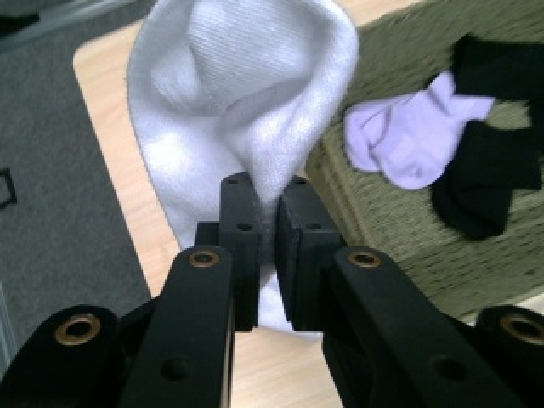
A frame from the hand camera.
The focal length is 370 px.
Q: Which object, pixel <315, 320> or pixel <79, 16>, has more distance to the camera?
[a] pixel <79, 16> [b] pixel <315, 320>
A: [a] pixel <79, 16>
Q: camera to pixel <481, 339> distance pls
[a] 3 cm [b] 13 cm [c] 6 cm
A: [c] 6 cm
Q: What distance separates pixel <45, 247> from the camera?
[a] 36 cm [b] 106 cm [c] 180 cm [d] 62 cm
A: [b] 106 cm
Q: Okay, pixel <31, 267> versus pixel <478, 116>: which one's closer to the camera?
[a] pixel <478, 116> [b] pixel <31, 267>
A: [a] pixel <478, 116>
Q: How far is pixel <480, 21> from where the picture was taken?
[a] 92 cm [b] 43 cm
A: [b] 43 cm
